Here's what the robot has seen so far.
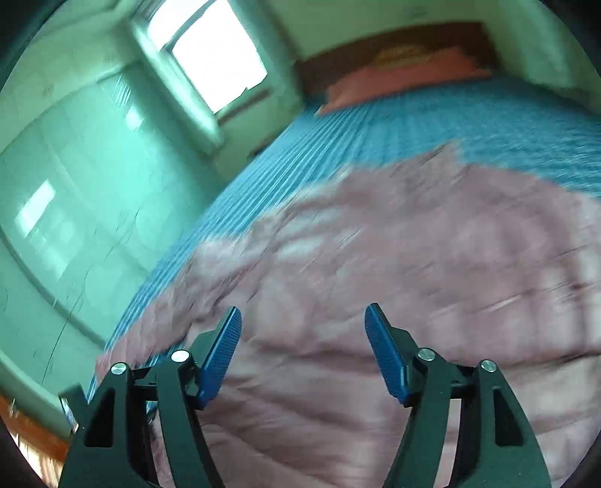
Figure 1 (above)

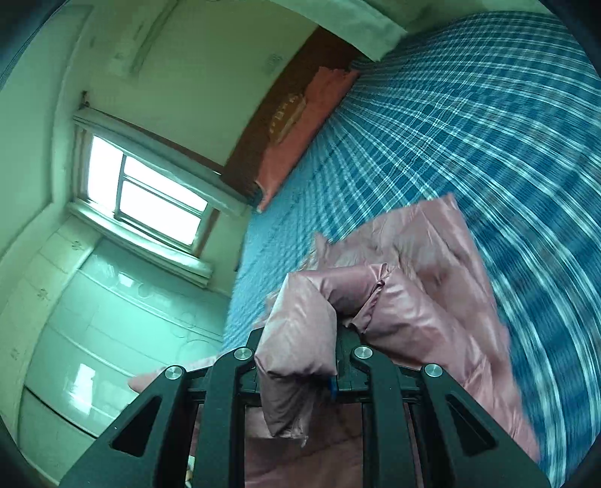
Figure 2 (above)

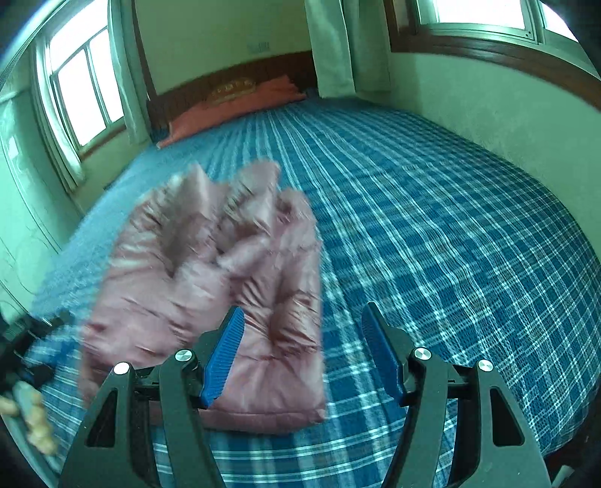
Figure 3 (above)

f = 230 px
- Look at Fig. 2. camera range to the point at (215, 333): 2281 millimeters
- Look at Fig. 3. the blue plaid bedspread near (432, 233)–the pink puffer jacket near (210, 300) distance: 282 millimeters
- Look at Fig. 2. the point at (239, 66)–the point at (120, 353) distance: 2538 millimeters
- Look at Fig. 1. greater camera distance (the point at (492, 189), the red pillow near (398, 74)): The red pillow near (398, 74)
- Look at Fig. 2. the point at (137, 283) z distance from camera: 2004 millimeters
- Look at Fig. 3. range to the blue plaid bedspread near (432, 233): 282 millimeters
